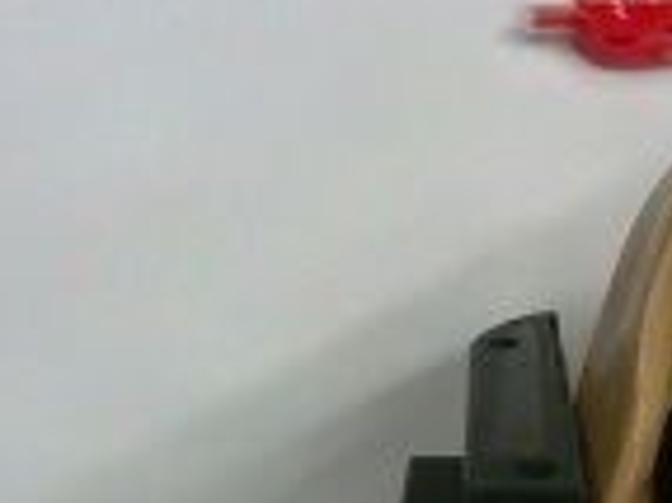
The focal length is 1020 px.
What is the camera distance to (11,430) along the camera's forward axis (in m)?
0.184

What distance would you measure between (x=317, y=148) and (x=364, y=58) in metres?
0.026

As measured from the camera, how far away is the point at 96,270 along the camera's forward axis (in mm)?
201

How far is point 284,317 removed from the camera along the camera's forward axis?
19.0cm

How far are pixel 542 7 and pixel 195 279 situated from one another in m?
0.094

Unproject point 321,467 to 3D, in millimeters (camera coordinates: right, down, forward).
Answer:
(-2, 37, 172)

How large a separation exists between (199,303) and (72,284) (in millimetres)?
24

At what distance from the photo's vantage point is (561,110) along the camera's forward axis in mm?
211

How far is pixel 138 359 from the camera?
0.189 metres

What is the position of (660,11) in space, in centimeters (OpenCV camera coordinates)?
(6.8, -5.0, 21.2)

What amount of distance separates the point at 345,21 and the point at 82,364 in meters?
0.095

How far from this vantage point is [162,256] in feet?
0.660

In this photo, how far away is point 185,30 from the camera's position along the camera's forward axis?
9.26 inches

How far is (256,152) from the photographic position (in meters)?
0.213

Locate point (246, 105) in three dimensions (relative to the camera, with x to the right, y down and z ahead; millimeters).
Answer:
(-17, -29, 221)

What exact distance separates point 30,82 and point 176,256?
0.057 m

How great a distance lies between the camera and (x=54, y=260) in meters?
0.204

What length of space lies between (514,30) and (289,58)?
4.9 cm
